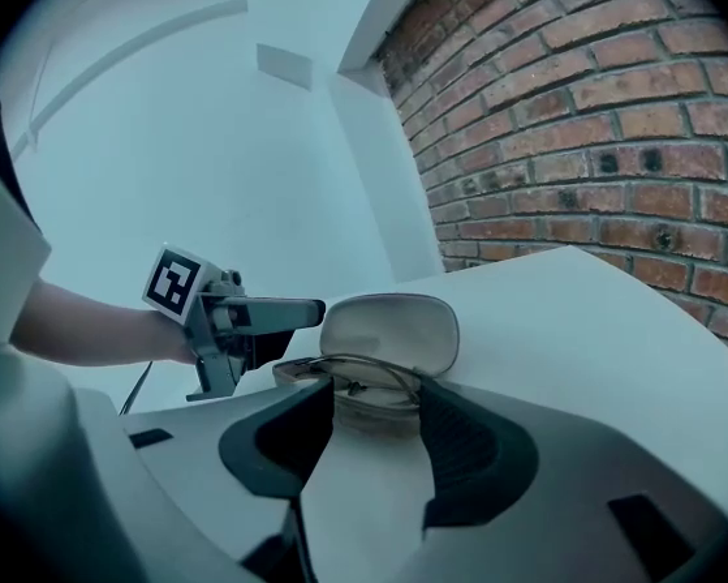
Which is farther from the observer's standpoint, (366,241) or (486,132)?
(366,241)

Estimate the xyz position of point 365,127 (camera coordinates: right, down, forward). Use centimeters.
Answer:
(0.0, -51.7, 50.7)

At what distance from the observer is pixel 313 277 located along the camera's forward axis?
0.672 m

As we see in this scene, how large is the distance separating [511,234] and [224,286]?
21.83 inches

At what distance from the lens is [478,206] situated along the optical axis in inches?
17.31

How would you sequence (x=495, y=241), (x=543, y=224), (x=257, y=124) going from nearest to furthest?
(x=543, y=224)
(x=495, y=241)
(x=257, y=124)

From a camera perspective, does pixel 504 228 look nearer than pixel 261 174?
Yes

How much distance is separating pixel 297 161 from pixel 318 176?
0.294ft

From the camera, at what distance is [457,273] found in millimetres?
358

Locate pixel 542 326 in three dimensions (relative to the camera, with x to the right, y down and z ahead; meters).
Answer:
(0.188, 0.040, 0.163)

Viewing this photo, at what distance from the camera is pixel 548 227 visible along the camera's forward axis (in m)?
0.299

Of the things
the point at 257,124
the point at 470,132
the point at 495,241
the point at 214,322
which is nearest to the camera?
the point at 214,322

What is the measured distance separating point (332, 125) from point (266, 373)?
2.310ft

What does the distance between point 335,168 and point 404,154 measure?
0.789ft

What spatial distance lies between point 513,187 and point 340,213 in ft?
1.712

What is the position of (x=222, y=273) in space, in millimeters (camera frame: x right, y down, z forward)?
(-170, -20, 207)

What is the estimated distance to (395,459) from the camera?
0.380ft

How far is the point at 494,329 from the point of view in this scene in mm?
195

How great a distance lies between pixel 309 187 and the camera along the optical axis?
60.0 centimetres

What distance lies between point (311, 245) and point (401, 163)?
40.9cm

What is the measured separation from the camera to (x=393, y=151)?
1.809 feet

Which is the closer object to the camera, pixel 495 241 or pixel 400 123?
pixel 495 241

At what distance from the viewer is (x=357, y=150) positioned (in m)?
0.522
